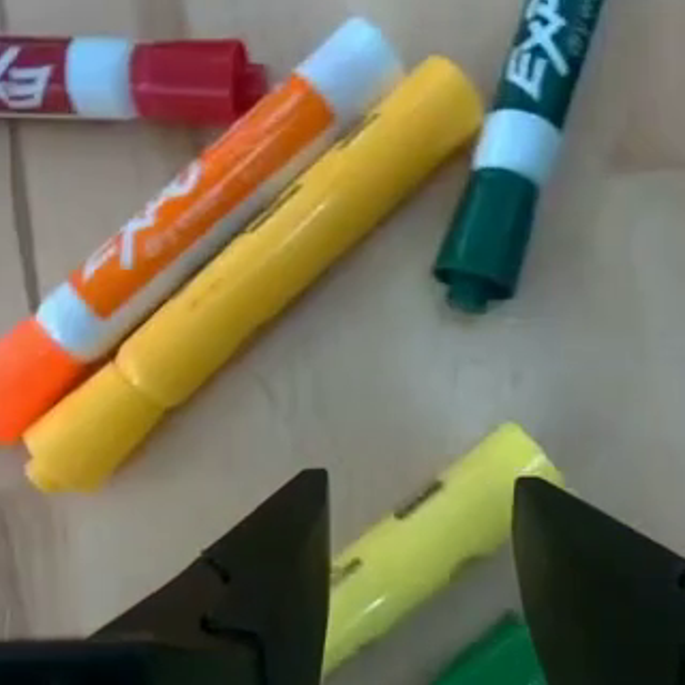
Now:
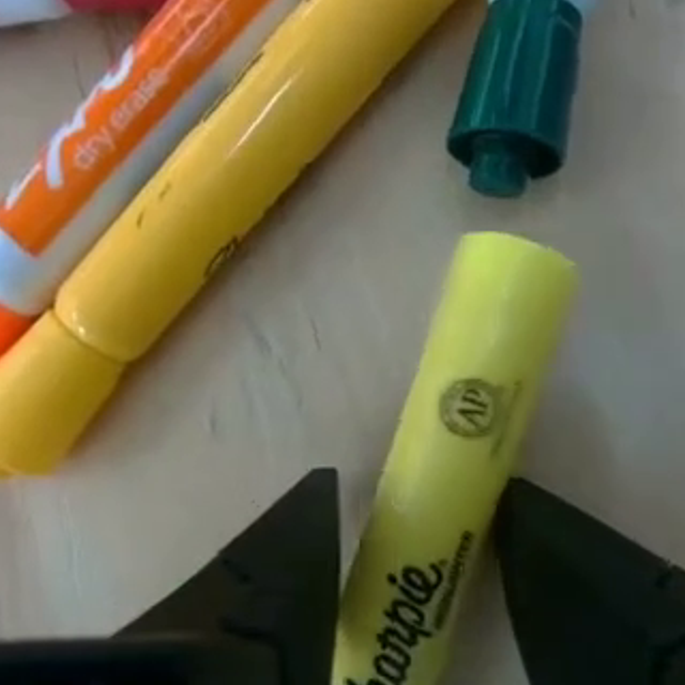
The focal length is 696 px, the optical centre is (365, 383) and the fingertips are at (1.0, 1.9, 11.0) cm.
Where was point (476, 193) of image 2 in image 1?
[450, 308]
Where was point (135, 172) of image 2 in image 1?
[190, 261]
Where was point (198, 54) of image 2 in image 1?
[249, 176]
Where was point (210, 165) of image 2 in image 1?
[252, 266]
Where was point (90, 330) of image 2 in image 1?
[143, 382]
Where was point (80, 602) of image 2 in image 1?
[106, 599]
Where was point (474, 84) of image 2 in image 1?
[456, 232]
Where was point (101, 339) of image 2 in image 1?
[151, 389]
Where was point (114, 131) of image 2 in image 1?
[178, 229]
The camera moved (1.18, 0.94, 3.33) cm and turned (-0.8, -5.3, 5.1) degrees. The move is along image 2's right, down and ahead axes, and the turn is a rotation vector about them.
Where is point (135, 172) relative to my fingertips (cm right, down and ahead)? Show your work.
Same point in image 1: (190, 261)
Lens distortion: small
Corrected for the turn = (190, 261) rotated by (0.8, 5.3, -5.1) degrees = (246, 266)
Disparity in x = 246 − 135 = 111 px
Pixels from centre = 246 − 365 = -119 px
Depth = (focal length × move right − pixels from centre × move ahead) ÷ disparity = (696 × 1.18 − (-119) × 3.33) ÷ 111 = (821.28 − (-396.27)) ÷ 111 = 1217.55 ÷ 111 = 11.0 cm
Right of the camera = (x − centre x) × depth ÷ focal length = (135 − 365) × 11.0 ÷ 696 = -3.6 cm
Down from the camera = (y − centre y) × depth ÷ focal length = (172 − 383) × 11.0 ÷ 696 = -3.3 cm
Offset = (right, down, depth) − fingertips = (-3.6, -3.3, 11.0) − (1.0, 1.9, 11.0) = (-4.6, -5.2, 0.0) cm
Is that point where the fingertips would close? no
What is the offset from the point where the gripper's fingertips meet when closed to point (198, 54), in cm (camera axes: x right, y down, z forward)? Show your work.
Same point in image 1: (249, 176)
Lens distortion: small
Corrected for the turn = (249, 176) rotated by (0.8, 5.3, -5.1) degrees = (296, 176)
Disparity in y = 176 − 54 = 122 px
Pixels from centre = 176 − 383 = -207 px
Depth = (focal length × move down − pixels from centre × move ahead) ÷ disparity = (696 × 0.94 − (-207) × 3.33) ÷ 122 = (654.24 − (-689.31)) ÷ 122 = 1343.55 ÷ 122 = 11.0 cm
Right of the camera = (x − centre x) × depth ÷ focal length = (198 − 365) × 11.0 ÷ 696 = -2.6 cm
Down from the camera = (y − centre y) × depth ÷ focal length = (54 − 383) × 11.0 ÷ 696 = -5.2 cm
Offset = (right, down, depth) − fingertips = (-2.6, -5.2, 11.0) − (1.0, 1.9, 11.0) = (-3.6, -7.1, 0.0) cm
Is that point where the fingertips would close? no
